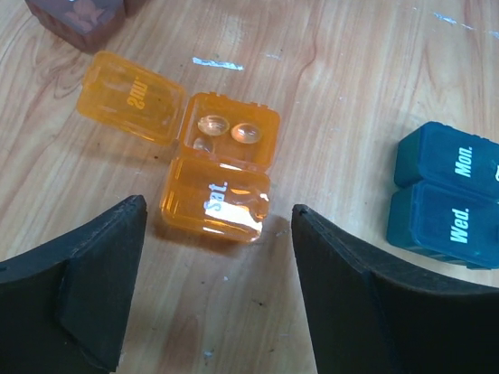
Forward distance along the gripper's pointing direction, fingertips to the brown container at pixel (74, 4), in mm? That'd be 71 mm.
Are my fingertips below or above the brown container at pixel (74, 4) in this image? The fingertips appear below the brown container at pixel (74, 4) in the image.
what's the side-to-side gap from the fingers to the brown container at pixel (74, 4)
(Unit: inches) Best guess: 2.5 in left.
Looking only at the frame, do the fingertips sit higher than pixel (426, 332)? Yes.
